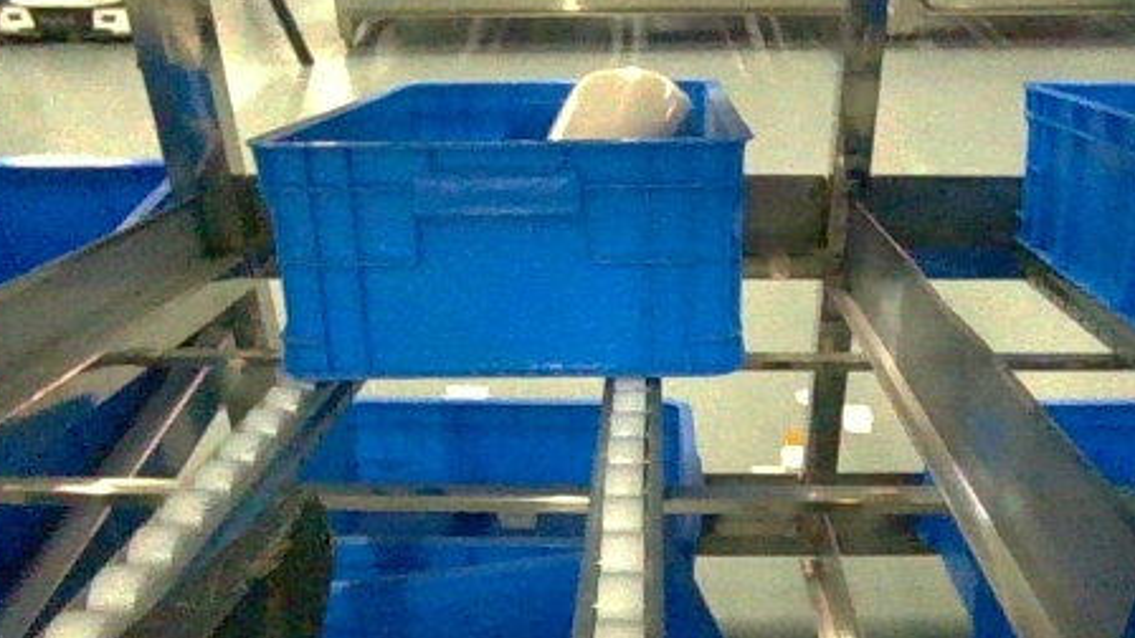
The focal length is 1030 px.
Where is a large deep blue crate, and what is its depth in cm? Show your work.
Pixel: (452, 241)
Edge pixels: (278, 233), (742, 226)
Size in the image = √((742 − 278)² + (233 − 226)²) = 464 px
Physical size ≈ 30.0 cm
Depth = focal length × physical size ÷ size in the image = 1030 × 30.0 ÷ 464 = 66.6 cm
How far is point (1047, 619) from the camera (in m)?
0.51
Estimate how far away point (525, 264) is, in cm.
66.4
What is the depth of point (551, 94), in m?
1.02
